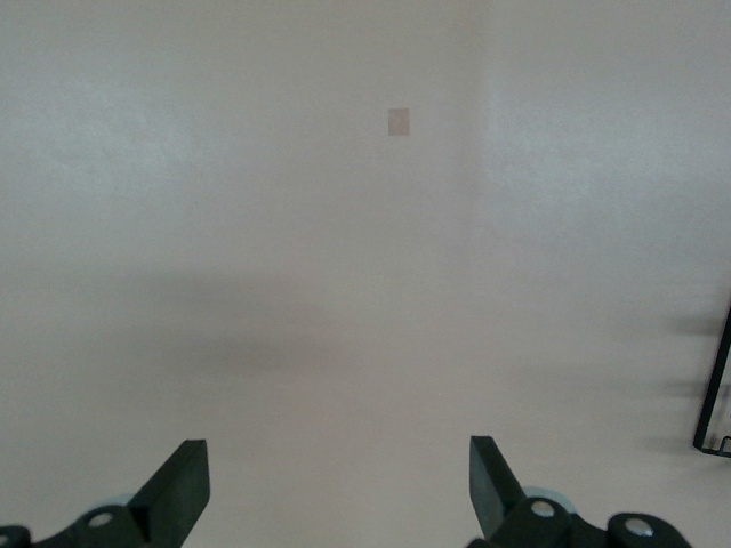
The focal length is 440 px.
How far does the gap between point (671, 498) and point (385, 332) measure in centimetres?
41.8

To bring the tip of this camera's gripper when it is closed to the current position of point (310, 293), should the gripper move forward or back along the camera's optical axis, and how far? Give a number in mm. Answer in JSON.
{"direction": "forward", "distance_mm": 362}

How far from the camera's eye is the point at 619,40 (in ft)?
1.560

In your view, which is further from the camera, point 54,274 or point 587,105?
point 54,274

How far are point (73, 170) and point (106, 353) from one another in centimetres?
22.2

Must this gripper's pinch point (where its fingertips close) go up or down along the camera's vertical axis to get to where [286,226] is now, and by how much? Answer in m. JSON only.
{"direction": "up", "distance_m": 0.123}

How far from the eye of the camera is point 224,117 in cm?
49.9

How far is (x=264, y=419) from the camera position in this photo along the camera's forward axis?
1.808 ft

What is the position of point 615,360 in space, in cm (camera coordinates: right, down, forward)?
(29.5, 9.8, 52.8)

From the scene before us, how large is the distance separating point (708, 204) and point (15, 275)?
0.820m

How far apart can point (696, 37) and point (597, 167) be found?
0.541 ft

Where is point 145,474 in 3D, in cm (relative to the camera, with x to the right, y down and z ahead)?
(-28.8, 25.2, 56.7)

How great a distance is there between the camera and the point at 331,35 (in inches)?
19.00

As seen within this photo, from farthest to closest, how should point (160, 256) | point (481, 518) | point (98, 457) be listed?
1. point (98, 457)
2. point (160, 256)
3. point (481, 518)

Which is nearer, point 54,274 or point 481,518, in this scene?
point 481,518

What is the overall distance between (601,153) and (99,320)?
622 millimetres

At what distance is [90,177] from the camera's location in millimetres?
513

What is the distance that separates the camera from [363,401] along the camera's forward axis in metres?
0.544

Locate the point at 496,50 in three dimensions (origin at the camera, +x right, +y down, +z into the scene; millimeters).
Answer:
(139, -249, 480)

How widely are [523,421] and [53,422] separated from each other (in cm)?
59.4

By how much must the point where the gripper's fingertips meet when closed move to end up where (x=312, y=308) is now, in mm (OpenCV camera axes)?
(-57, -27, 365)

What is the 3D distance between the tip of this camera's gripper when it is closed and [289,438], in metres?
0.423

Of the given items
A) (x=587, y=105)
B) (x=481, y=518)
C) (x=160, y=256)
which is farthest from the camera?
(x=160, y=256)

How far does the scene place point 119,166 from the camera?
0.510 m

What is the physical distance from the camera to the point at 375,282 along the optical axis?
0.522 meters

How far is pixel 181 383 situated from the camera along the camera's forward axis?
0.547 meters
